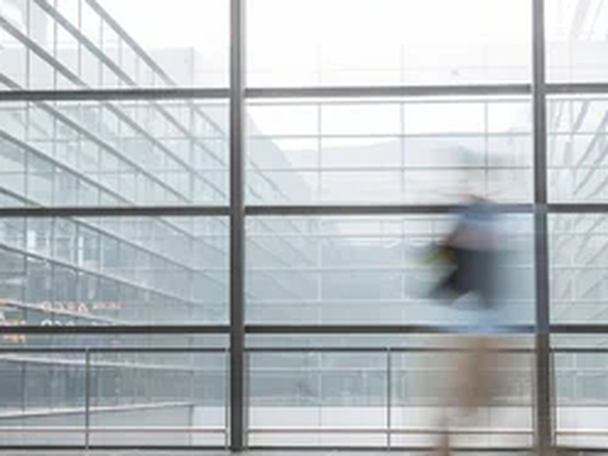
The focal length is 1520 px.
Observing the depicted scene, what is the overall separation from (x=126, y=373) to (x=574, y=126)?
4.62m

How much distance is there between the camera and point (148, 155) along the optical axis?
548 inches

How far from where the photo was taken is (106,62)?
14135mm

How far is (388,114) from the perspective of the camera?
1414 cm

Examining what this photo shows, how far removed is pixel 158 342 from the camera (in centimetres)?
1385

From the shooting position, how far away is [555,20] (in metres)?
13.7

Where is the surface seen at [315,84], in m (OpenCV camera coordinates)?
(0.10, -1.33, 14.09)

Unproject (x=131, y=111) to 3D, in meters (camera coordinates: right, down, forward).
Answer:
(-1.61, -1.08, 14.09)

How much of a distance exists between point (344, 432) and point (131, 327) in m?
2.18

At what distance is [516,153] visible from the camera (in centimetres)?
1378

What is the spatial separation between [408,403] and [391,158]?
2.29 m

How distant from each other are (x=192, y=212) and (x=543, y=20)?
11.8ft

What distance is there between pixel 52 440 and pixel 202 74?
360cm

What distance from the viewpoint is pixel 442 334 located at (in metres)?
7.65

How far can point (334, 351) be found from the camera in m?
13.8

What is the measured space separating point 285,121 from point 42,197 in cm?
237

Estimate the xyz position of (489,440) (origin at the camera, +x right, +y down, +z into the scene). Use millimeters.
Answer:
(1624, 1861, 13424)

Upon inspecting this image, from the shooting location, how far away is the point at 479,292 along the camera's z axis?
7487 mm
